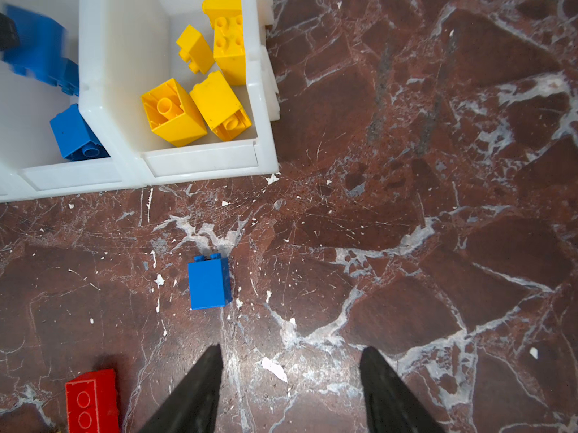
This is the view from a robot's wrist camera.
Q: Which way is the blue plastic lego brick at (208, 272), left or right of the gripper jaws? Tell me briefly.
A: Measured against the claw, the blue plastic lego brick at (208, 272) lies left.
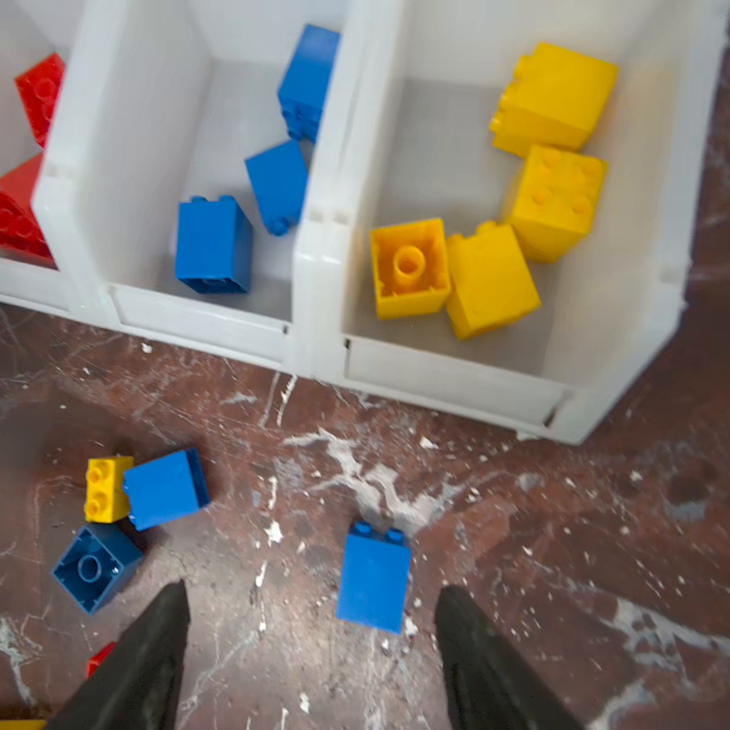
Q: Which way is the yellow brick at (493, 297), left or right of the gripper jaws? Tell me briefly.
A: Measured against the claw, the yellow brick at (493, 297) lies right.
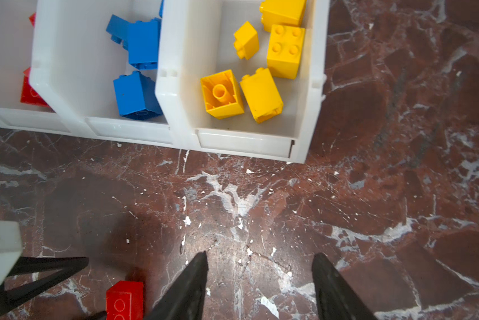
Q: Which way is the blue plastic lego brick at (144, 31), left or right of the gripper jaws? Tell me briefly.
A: Measured against the claw, the blue plastic lego brick at (144, 31) lies left.
